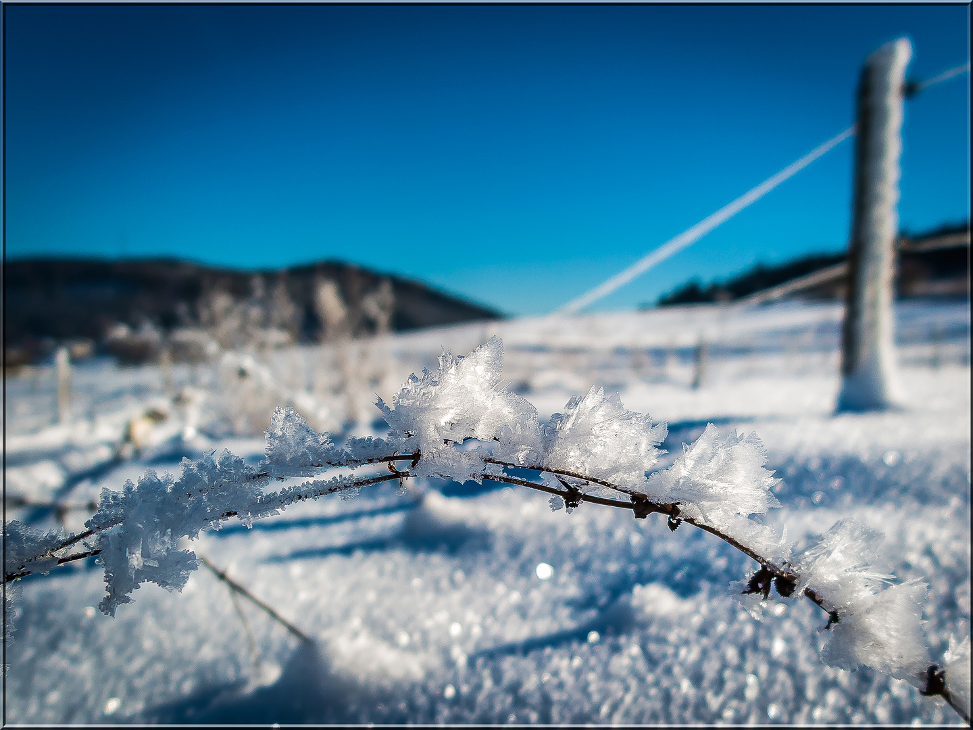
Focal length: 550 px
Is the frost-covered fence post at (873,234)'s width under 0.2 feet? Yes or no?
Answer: No
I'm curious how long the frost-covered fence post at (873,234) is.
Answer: 3.6 feet
